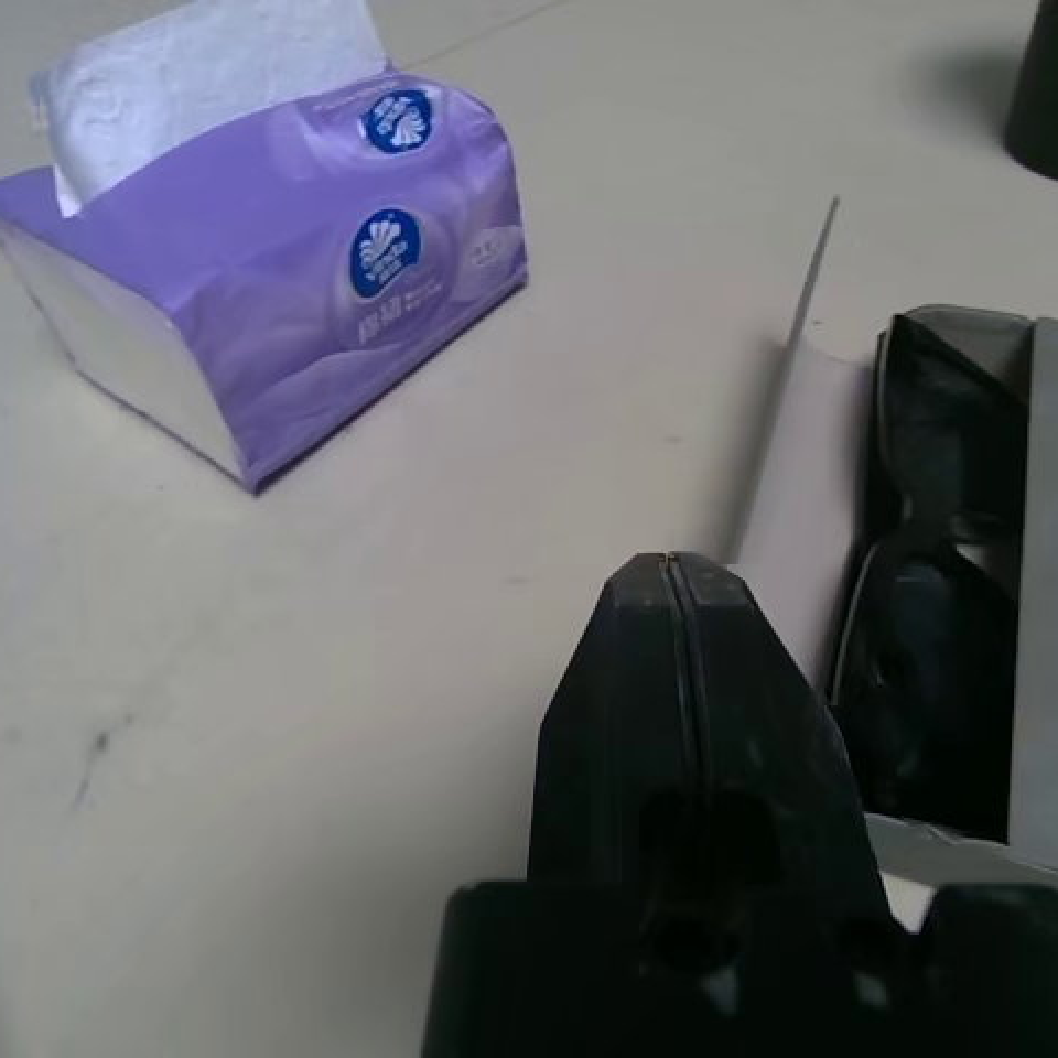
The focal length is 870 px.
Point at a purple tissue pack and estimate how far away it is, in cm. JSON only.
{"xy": [263, 281], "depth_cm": 21.1}
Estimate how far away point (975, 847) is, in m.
0.151
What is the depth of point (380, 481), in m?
0.240
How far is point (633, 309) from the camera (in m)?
0.282
